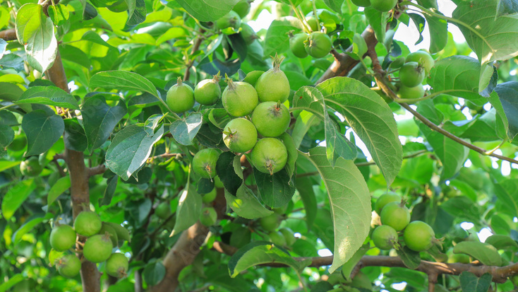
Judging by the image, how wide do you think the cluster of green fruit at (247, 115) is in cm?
9.7 cm
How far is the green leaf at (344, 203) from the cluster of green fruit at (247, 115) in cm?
11.6 cm
